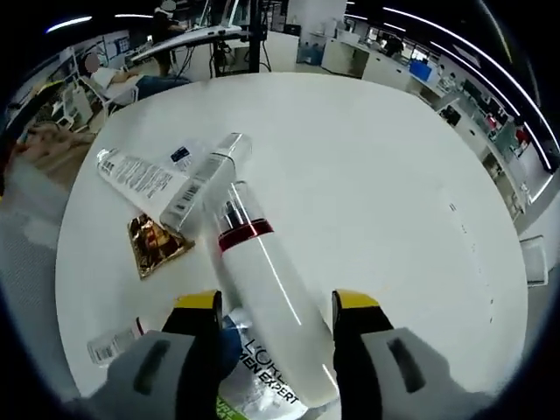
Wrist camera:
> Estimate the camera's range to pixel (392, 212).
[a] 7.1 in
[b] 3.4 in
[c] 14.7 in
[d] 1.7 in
a
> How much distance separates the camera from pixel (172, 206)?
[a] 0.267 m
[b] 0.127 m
b
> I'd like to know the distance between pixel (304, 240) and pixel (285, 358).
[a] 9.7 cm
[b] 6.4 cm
a
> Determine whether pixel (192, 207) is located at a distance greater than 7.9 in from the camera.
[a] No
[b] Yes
a
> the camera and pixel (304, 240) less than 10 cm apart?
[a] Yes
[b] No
b
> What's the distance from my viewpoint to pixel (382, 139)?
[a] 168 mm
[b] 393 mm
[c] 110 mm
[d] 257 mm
d
